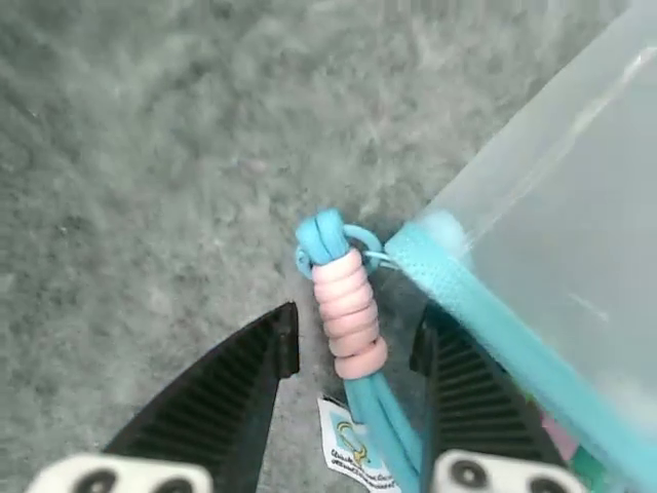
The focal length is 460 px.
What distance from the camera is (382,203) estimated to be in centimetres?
13.2

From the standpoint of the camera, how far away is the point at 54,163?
12.3 centimetres

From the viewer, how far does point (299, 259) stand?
0.423ft

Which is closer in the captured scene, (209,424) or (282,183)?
(209,424)

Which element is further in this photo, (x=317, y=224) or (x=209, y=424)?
(x=317, y=224)

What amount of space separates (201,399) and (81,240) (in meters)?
0.07

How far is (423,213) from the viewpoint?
0.436 feet

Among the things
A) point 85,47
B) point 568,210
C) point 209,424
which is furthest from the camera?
point 568,210

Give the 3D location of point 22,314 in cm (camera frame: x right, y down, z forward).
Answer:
(-9.0, 1.9, 13.2)

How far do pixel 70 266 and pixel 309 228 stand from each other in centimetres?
6.9

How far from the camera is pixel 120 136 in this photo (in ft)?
0.40

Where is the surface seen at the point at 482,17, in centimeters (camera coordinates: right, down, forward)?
(3.8, -6.0, 12.3)

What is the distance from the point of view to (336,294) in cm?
11.7

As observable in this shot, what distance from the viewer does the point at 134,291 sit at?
0.435ft

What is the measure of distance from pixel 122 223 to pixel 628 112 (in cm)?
14.5

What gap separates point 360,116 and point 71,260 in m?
0.09

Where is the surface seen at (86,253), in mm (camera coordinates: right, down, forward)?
(-70, 2, 129)

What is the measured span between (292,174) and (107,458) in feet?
0.26

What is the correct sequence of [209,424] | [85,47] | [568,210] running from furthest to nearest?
1. [568,210]
2. [85,47]
3. [209,424]

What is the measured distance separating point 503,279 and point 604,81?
0.06m

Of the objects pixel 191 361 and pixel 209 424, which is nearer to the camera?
pixel 209 424

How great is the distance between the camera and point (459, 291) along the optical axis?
112 millimetres

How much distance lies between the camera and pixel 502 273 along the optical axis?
140 mm
